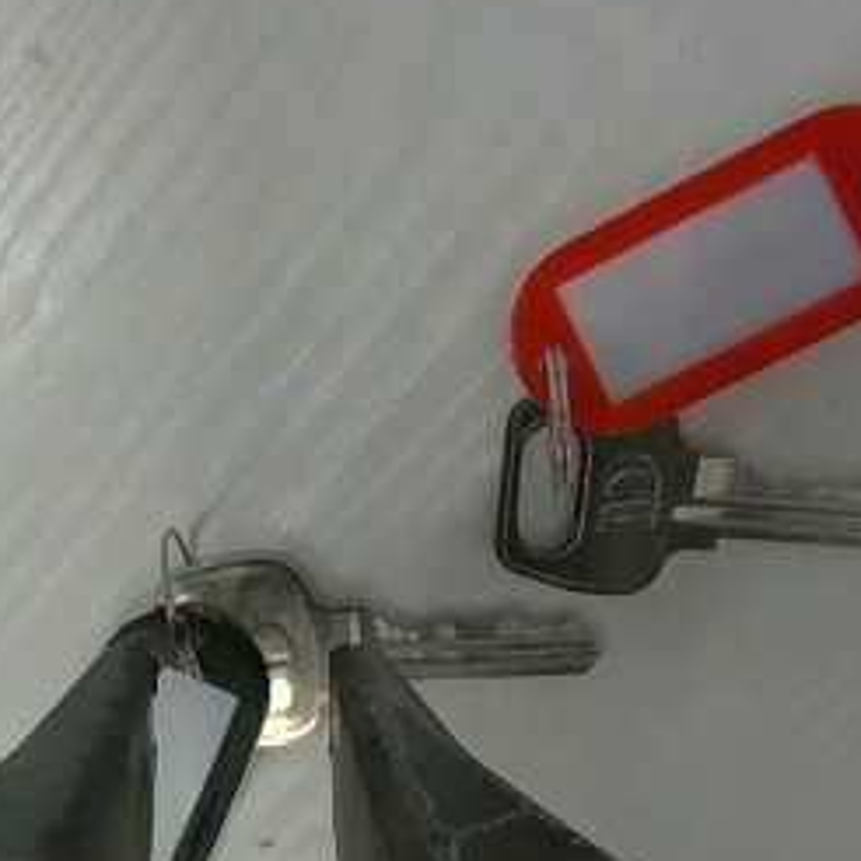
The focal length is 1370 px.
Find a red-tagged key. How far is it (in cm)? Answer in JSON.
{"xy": [813, 229], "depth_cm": 14.3}
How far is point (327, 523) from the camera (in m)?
0.163
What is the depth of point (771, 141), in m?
0.142
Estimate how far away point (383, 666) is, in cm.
13.5
